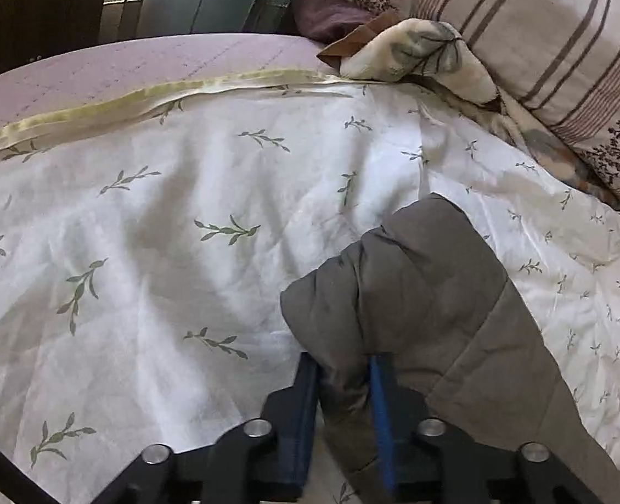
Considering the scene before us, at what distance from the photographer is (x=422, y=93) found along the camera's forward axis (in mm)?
241

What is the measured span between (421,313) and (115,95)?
19.3 cm

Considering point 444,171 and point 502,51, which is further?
point 502,51

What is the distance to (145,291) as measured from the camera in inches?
4.30

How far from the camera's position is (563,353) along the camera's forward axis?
0.164 metres

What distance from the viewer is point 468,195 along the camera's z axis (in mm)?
189

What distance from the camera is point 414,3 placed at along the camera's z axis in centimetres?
24.4

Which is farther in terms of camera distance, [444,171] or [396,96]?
[396,96]

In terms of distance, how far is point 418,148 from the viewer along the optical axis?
7.46 inches

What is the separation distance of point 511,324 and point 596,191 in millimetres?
266

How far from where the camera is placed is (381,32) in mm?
221

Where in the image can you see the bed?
(101, 239)

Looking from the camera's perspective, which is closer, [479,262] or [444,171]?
[479,262]

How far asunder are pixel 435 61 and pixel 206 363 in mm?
255

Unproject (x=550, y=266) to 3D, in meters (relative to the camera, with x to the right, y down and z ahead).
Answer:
(0.169, 0.008, 0.195)

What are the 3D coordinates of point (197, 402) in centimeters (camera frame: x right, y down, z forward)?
(-3.6, 4.5, 9.2)

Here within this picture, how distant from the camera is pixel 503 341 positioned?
0.382 feet

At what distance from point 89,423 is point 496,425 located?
14.2cm
